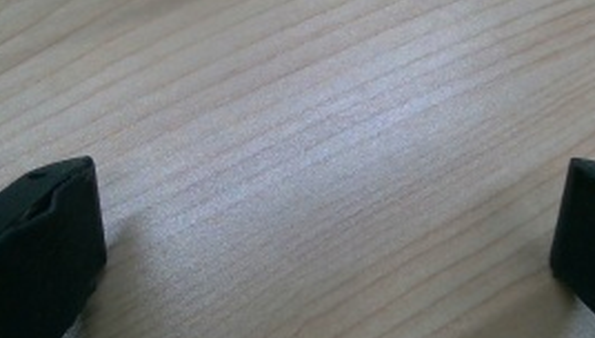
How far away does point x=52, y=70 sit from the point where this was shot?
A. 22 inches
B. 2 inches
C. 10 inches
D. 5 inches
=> D
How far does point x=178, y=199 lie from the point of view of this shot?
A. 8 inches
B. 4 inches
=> B
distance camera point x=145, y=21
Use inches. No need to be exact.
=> 5 inches
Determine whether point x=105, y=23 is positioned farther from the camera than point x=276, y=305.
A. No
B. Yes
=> B
